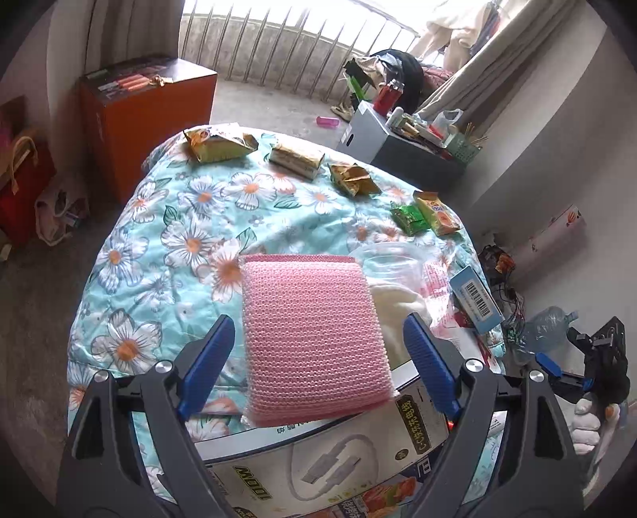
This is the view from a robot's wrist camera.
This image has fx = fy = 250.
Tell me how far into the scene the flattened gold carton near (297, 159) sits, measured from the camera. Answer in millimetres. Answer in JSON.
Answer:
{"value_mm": 333}
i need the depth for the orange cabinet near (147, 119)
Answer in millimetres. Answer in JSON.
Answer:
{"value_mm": 534}
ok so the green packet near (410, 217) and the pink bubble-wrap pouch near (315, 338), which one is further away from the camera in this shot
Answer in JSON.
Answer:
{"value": "green packet"}
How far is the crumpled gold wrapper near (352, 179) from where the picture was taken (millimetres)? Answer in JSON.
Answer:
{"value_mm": 355}
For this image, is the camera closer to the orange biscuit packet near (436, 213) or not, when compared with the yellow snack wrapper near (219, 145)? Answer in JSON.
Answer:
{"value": false}
